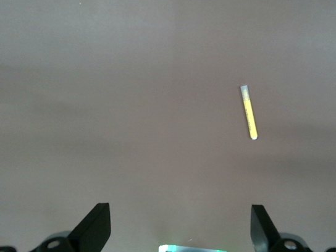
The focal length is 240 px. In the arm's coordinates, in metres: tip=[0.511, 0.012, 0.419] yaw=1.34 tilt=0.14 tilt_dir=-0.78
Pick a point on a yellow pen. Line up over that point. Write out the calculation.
Yellow pen: at (248, 113)
Going straight down, the gripper lands at: (205, 107)
Offset right in the image ≈ 0.103 m
Offset up in the image ≈ -0.014 m
Image right, in the arm's axes = (cos(yaw), sin(yaw)) = (cos(1.34), sin(1.34)) = (0.229, 0.973)
Image up, in the arm's axes = (-sin(yaw), cos(yaw)) = (-0.973, 0.229)
Move = offset right * image right + offset up * image up = 0.103 * (0.229, 0.973) + (-0.014) * (-0.973, 0.229) = (0.037, 0.097) m
Goal = tip + move = (0.511, 0.012) + (0.037, 0.097) = (0.548, 0.109) m
Distance to move = sqrt(0.037^2 + 0.097^2) = 0.104 m
Lined up already (within 0.02 m)? 0.104 >= 0.02, so no
